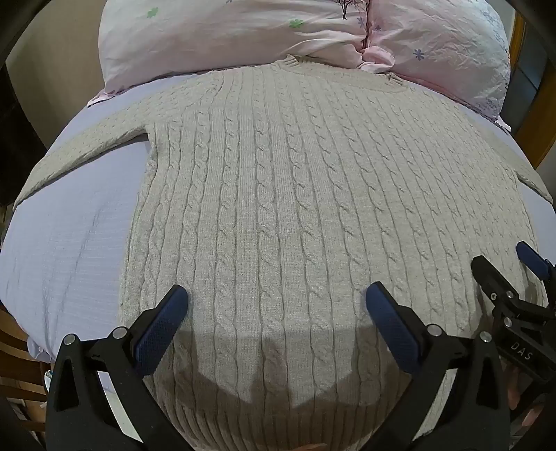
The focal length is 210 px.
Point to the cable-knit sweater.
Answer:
[295, 194]

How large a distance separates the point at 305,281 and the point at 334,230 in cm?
3.7

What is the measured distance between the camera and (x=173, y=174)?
0.152 metres

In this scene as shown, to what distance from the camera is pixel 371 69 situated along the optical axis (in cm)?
27.5

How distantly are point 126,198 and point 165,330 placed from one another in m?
0.120

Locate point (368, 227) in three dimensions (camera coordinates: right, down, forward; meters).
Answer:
(0.061, 0.002, 0.129)

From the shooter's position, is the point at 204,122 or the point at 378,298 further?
the point at 204,122

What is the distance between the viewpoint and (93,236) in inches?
5.07

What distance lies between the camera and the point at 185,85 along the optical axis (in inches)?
9.74

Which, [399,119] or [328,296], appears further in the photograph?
[399,119]

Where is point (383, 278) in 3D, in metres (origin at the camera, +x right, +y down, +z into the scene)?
(0.064, 0.032, 0.113)

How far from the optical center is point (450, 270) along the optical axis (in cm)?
11.1

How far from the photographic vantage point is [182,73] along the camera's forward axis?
0.960ft

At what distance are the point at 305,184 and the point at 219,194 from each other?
6.0cm

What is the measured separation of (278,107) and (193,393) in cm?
25.0

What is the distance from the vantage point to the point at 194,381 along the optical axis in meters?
0.085

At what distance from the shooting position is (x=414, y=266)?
0.115 m

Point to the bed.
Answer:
[70, 243]

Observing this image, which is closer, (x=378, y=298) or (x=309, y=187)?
(x=378, y=298)
